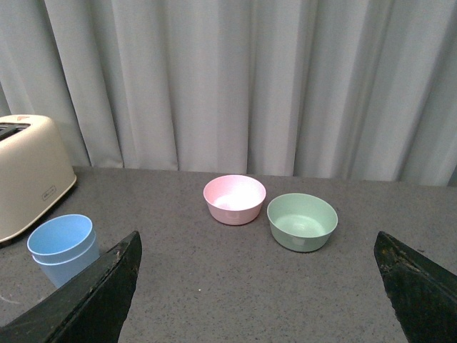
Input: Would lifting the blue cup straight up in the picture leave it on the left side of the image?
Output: yes
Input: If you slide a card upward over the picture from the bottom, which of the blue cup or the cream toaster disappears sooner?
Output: the blue cup
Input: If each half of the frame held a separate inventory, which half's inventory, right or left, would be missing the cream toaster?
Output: right
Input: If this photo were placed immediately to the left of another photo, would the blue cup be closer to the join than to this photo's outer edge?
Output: no
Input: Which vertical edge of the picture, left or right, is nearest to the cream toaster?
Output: left
